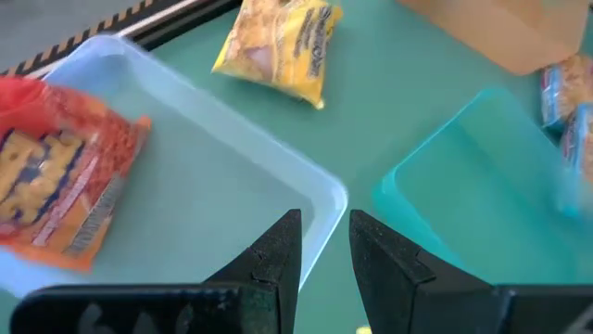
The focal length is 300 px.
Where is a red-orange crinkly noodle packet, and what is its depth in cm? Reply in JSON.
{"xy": [56, 181], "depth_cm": 21.9}
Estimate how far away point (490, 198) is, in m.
0.358
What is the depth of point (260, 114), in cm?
32.7
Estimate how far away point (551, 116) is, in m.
0.390
